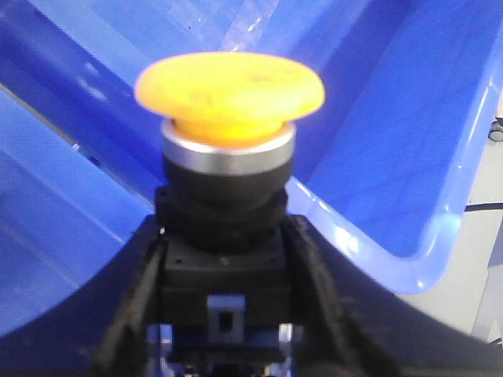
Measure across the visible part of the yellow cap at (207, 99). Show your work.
Real span ~ 4.3 cm
Edge pixels: (137, 99), (323, 99)
Span in the image = 323 - 137 = 186 px
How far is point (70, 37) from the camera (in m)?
0.160
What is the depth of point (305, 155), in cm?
37.6
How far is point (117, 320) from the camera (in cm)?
6.7
